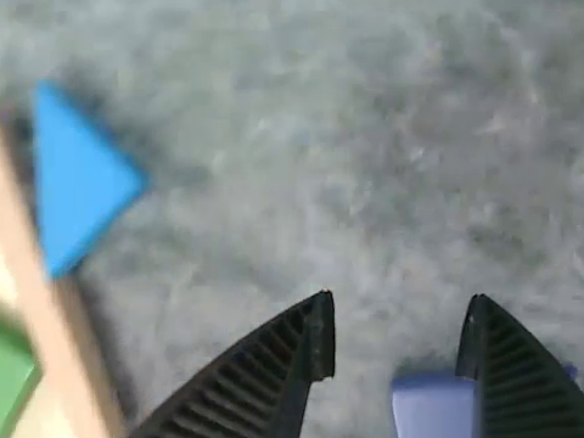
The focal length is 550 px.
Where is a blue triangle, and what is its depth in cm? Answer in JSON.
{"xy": [73, 175], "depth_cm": 13.3}
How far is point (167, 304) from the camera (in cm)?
15.2
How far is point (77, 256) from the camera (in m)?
0.138
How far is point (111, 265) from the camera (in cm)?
15.0
